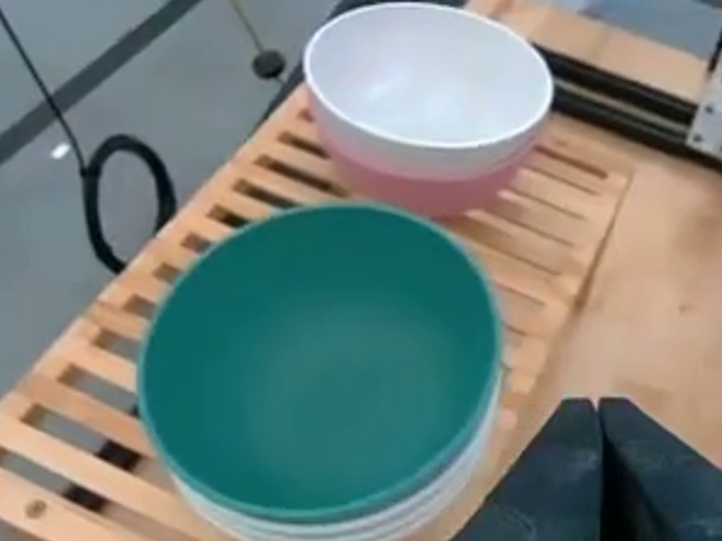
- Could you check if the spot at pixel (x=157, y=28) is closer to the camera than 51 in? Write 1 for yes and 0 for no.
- 0
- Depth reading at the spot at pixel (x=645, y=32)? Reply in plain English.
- 85.3 in from the camera.
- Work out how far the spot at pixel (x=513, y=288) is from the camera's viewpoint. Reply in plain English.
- That's 19.5 in.
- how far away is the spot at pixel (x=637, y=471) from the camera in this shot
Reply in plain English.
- I'd estimate 3.0 in.
